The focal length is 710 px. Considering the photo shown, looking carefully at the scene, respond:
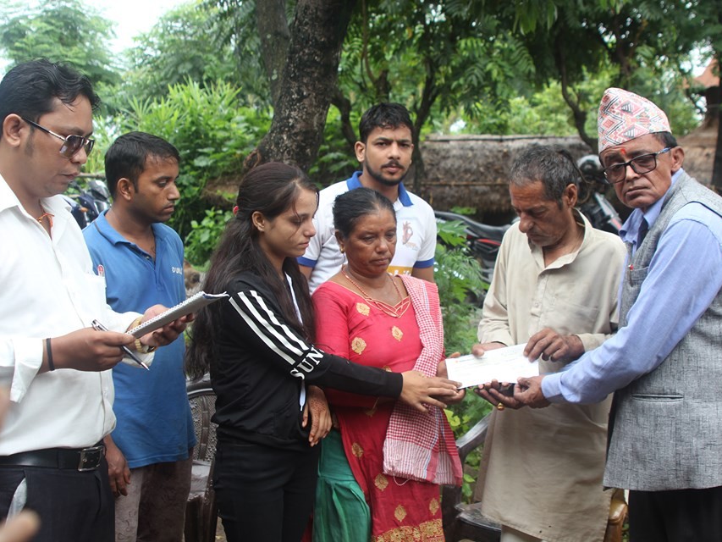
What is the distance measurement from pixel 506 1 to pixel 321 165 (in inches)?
176

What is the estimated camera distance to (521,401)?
2.69m

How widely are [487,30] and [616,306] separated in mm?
4772

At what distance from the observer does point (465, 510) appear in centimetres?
346

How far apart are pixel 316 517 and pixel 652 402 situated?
1.31 m

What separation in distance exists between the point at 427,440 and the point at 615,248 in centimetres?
107

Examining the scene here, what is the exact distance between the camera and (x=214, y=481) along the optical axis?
2574 mm

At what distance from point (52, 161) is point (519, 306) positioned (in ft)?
6.18

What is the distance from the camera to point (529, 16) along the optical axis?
12.3 ft

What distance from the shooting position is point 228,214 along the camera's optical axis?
828 centimetres

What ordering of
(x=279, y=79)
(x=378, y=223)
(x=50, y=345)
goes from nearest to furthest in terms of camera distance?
(x=50, y=345)
(x=378, y=223)
(x=279, y=79)

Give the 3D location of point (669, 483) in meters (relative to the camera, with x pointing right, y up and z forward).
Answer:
(0.98, -0.67, 2.24)

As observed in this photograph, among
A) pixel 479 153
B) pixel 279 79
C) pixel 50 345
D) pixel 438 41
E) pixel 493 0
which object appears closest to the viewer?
pixel 50 345

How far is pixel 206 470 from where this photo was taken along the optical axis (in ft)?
12.0

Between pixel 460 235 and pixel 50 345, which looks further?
pixel 460 235

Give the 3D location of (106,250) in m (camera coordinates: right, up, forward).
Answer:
(-1.01, 0.08, 2.82)

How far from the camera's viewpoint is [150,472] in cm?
296

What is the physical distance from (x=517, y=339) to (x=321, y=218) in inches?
41.9

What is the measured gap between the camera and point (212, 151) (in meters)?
8.91

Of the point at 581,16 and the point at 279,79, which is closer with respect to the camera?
the point at 279,79

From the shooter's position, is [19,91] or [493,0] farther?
[493,0]

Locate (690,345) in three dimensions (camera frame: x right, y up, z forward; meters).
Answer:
(1.04, -0.24, 2.24)

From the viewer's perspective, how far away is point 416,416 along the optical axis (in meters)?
2.73
